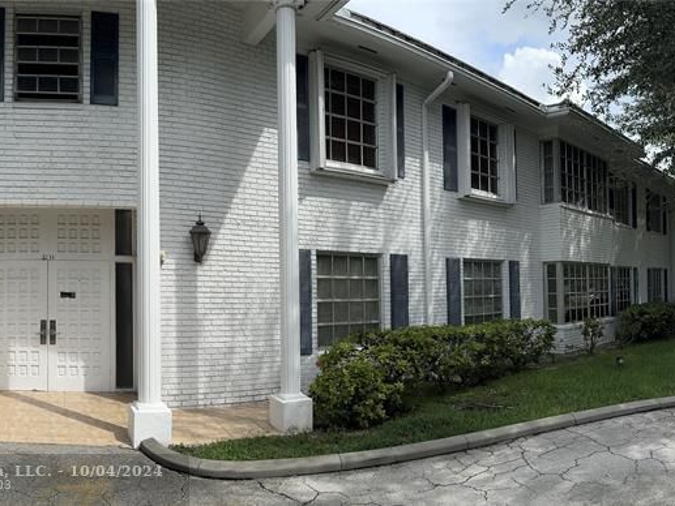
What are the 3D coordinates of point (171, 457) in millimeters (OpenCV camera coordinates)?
(-1590, 1958, 5719)

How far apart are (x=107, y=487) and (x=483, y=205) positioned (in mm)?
9807

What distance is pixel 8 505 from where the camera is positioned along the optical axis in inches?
185

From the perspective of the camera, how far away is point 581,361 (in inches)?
485

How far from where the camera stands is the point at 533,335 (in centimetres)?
1195

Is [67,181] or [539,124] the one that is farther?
[539,124]

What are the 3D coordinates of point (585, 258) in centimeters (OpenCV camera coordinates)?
(616, 15, 1577)

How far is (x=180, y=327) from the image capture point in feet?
26.3

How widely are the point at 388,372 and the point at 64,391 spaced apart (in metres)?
4.55

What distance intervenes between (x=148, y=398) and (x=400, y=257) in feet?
18.5

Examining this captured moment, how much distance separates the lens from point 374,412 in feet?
23.3

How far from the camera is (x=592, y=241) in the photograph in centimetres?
1626

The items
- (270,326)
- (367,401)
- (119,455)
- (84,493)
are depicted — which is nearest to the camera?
(84,493)

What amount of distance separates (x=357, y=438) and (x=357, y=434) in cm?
23

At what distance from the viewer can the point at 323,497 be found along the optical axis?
16.9 ft

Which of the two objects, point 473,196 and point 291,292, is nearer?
point 291,292

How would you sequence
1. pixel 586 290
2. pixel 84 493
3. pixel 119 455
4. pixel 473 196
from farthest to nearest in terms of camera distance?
pixel 586 290 > pixel 473 196 > pixel 119 455 > pixel 84 493

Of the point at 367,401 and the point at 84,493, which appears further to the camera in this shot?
the point at 367,401

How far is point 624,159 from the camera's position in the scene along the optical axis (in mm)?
14248

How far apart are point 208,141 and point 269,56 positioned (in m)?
1.74

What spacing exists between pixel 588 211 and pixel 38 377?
13506mm

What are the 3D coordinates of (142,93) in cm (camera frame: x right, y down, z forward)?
(-211, -174, 646)

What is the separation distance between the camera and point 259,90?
889 centimetres
